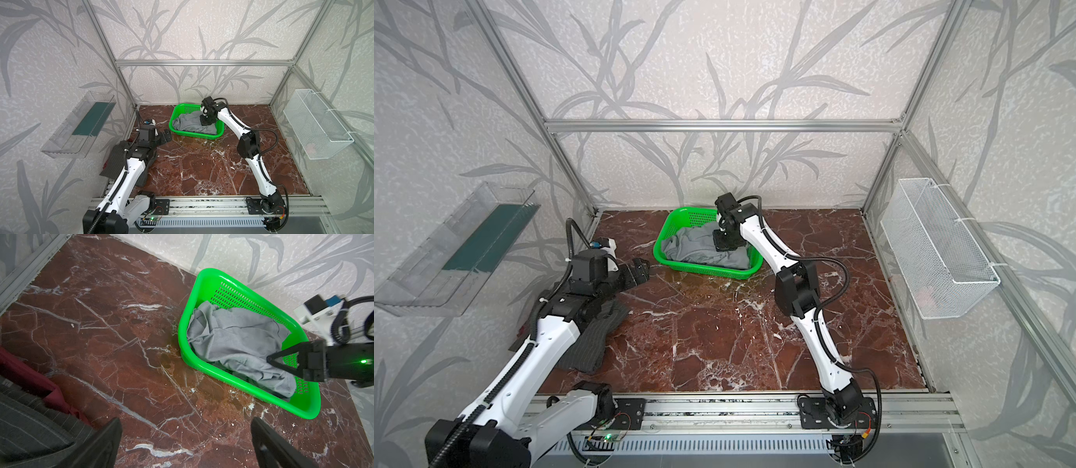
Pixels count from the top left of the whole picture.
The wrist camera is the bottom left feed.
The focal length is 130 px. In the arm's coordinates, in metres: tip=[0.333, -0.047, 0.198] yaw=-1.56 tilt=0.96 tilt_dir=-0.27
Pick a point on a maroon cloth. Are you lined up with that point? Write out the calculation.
Maroon cloth: pixel (30, 379)
Spot straight below the gripper: (149, 421)
Gap right in the picture ~ -0.171 m
Gap up in the picture ~ 0.051 m
Picture right, in the arm's axes = (cos(yaw), sin(yaw)) = (cos(-1.56), sin(-1.56)) = (0.011, -1.000)
Picture up, in the arm's axes = (-sin(yaw), cos(yaw)) = (1.000, 0.011)
Move = gap right * picture right + gap up * picture up = -0.171 * (0.011, -1.000) + 0.051 * (1.000, 0.011) = (0.049, 0.172) m
New position = tip + move = (0.333, -0.047) + (0.049, 0.172) = (0.382, 0.125) m
Length of the move = sqrt(0.049**2 + 0.172**2) = 0.179 m
Lined up (within 0.02 m)? 0.179 >= 0.02, so no
